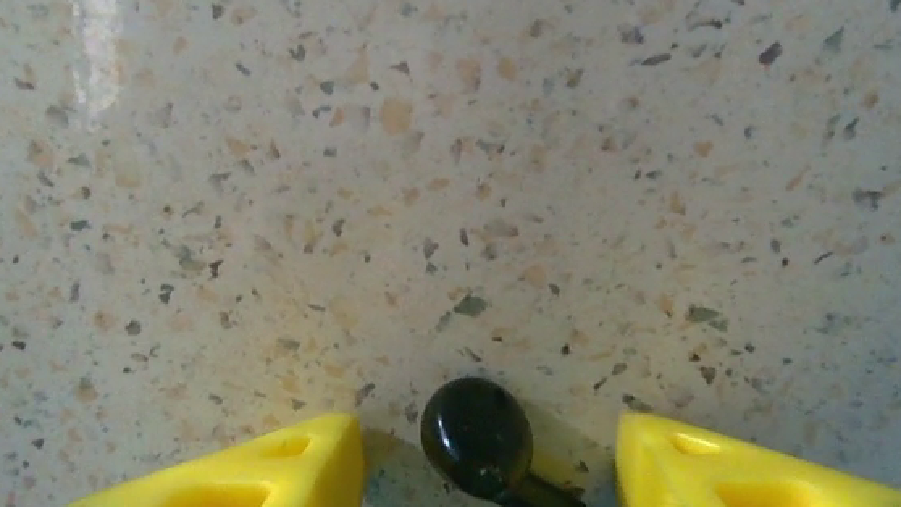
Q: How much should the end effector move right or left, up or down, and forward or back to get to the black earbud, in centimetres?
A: 0.1 cm to the left; 1.0 cm up; 0.7 cm back
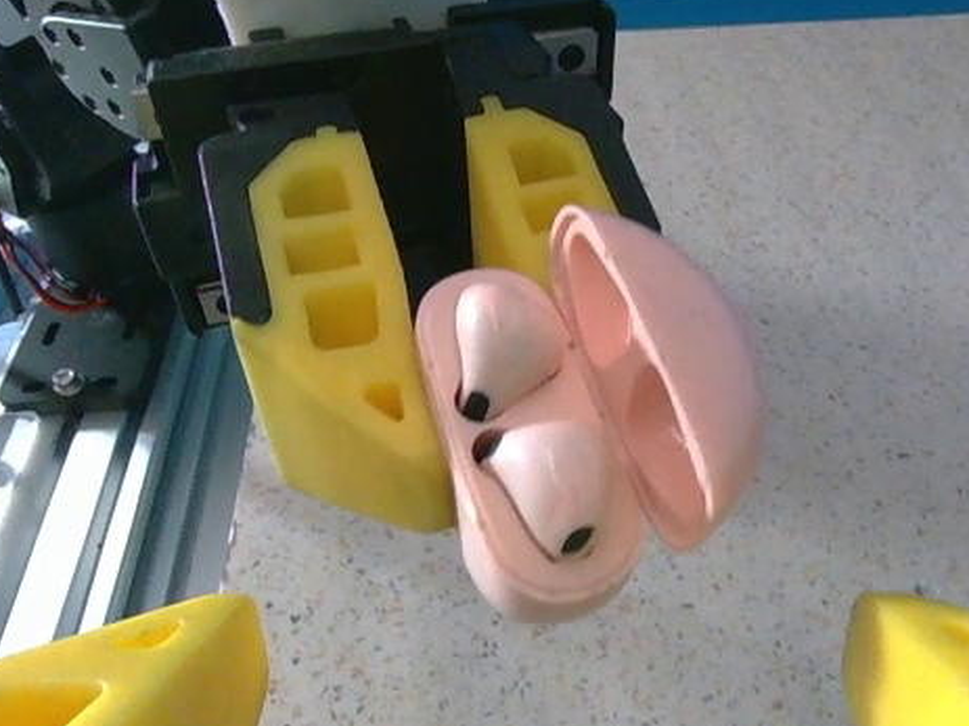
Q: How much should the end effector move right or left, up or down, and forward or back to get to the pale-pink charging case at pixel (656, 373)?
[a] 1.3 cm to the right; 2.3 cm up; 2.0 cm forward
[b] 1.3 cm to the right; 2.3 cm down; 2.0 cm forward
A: a
